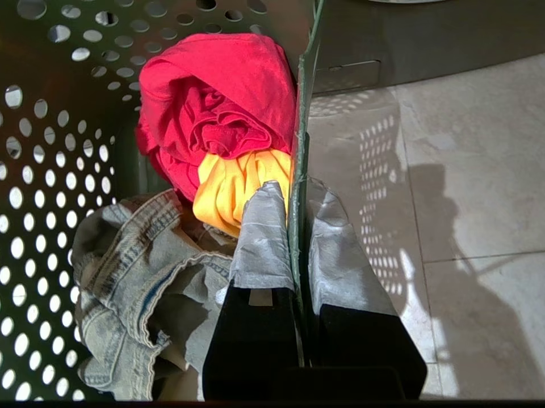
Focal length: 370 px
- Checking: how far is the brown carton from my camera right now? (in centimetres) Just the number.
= not in this picture
- How far from the camera would you say the red garment is? (in centimetres) Just the number.
= 30.6
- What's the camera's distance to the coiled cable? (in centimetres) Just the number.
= not in view
